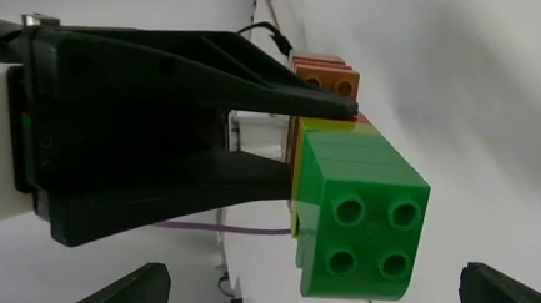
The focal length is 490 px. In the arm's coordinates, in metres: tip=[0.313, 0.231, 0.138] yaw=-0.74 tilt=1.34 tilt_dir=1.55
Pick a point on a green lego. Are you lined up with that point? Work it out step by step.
Green lego: pixel (361, 198)
Where the gripper would land, going straight down: (318, 272)
Error right in the image ≈ 0.014 m
Error up in the image ≈ 0.023 m
Image right, in the arm's axes = (cos(yaw), sin(yaw)) = (cos(-0.74), sin(-0.74)) = (0.738, -0.674)
Image up, in the arm's axes = (-sin(yaw), cos(yaw)) = (0.674, 0.738)
Move = error right × image right + error up × image up = 0.014 × (0.738, -0.674) + 0.023 × (0.674, 0.738) = (0.026, 0.008) m
New position = tip + move = (0.313, 0.231) + (0.026, 0.008) = (0.339, 0.239) m
Length of the move = √(0.026² + 0.008²) = 0.027 m
Lined up (within 0.02 m)? 0.027 ≥ 0.02, so no
